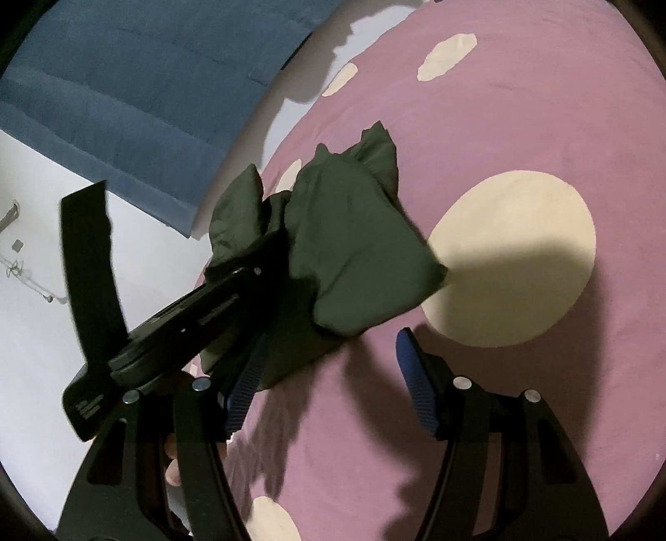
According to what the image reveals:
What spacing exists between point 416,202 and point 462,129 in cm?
8.1

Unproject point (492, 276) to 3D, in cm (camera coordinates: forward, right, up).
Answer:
(11.9, 8.5, -0.3)

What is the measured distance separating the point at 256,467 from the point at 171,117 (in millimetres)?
914

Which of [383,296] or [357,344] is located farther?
[357,344]

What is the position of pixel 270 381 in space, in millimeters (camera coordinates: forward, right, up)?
(245, -66, -115)

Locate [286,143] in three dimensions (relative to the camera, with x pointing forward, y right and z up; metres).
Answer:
(0.588, -0.119, 0.322)

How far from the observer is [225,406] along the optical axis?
69 mm

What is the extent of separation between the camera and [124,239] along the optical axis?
3.313 feet

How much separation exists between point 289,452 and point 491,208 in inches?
10.14

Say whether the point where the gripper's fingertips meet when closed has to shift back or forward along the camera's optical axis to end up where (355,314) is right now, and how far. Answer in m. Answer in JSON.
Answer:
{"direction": "forward", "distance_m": 0.039}

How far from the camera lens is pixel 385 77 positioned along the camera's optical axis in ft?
1.086

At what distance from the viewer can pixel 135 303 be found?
3.879 feet

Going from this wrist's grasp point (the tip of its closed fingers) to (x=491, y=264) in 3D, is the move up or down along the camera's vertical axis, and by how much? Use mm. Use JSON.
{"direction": "up", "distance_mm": 40}

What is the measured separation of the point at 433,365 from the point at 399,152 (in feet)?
0.724

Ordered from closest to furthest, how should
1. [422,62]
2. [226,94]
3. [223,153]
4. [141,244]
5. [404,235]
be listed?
[404,235] → [422,62] → [226,94] → [223,153] → [141,244]

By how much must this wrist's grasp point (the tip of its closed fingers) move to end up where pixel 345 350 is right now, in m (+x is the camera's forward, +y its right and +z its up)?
(0.063, 0.008, -0.025)

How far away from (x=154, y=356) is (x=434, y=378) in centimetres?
10.9

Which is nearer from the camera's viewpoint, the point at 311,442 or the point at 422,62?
the point at 311,442

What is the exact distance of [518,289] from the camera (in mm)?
104

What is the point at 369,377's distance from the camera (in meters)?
0.165

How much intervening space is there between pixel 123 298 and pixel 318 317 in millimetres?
1565

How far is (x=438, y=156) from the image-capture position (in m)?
0.190

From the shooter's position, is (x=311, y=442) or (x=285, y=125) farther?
(x=285, y=125)

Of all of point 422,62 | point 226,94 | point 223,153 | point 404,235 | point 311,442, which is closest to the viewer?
point 404,235

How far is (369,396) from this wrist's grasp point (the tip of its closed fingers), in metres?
0.061

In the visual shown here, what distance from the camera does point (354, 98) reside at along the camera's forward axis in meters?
0.387

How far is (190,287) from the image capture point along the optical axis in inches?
51.64
